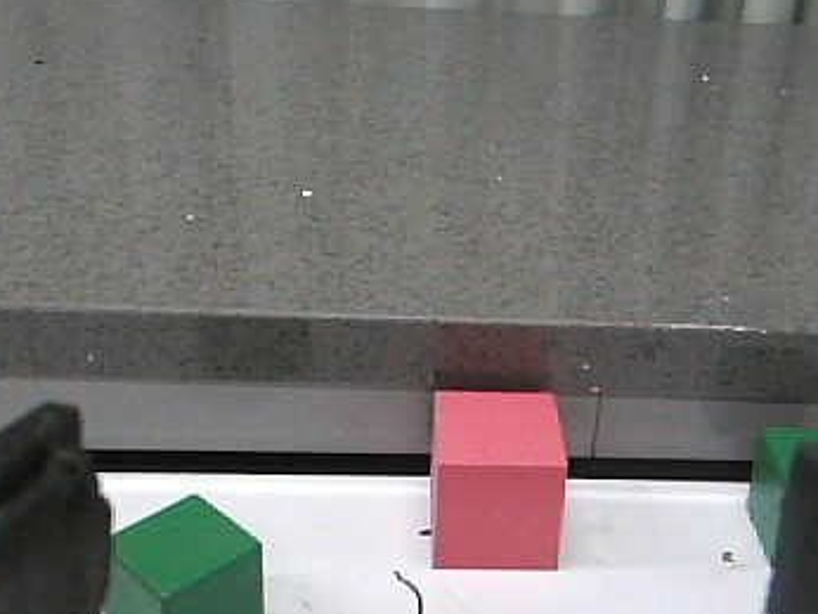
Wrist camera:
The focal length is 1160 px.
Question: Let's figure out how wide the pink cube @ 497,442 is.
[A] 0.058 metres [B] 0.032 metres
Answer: [A]

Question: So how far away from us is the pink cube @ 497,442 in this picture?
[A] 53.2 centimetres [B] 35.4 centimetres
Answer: [A]

